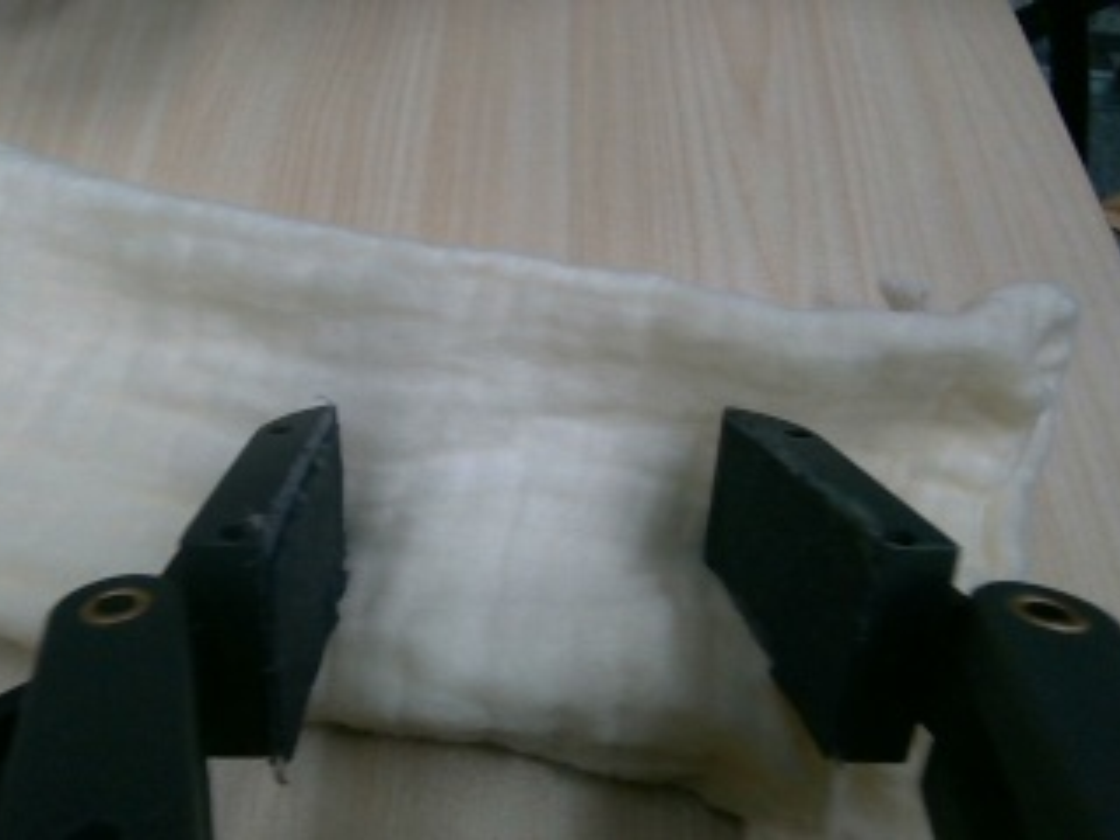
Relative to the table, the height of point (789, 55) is 0.00 m.
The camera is 0.11 m above the table.
